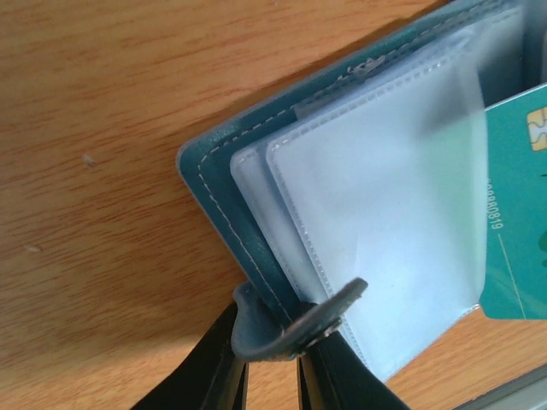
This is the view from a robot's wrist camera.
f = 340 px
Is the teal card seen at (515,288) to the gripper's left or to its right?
right

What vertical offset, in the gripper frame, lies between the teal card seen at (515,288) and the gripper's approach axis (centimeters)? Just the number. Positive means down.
-0.3

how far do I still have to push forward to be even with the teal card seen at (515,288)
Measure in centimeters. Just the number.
1.1

